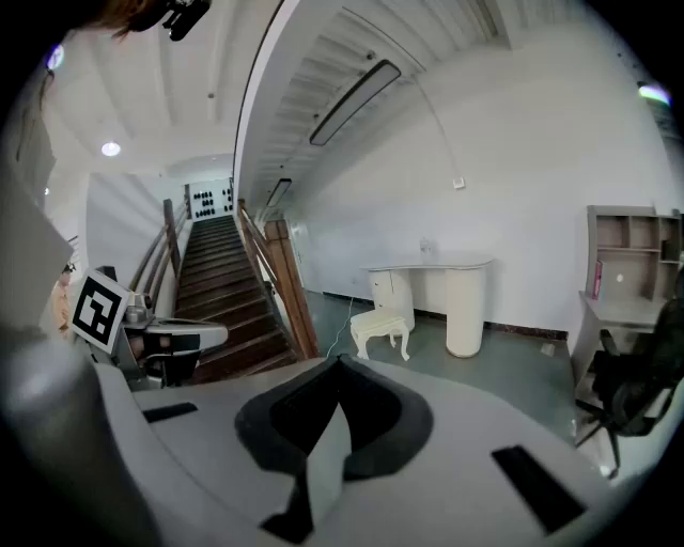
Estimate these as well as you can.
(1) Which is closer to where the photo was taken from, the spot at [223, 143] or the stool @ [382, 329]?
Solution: The stool @ [382, 329].
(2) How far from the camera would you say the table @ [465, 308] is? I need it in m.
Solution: 0.93 meters.
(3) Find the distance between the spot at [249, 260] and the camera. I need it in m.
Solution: 2.35 meters.
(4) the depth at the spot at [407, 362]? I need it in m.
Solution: 1.11 meters.
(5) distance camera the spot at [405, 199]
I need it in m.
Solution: 1.50 meters.
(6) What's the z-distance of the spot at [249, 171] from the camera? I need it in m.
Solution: 1.78 meters.
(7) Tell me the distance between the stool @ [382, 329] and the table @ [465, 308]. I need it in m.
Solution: 0.59 meters.
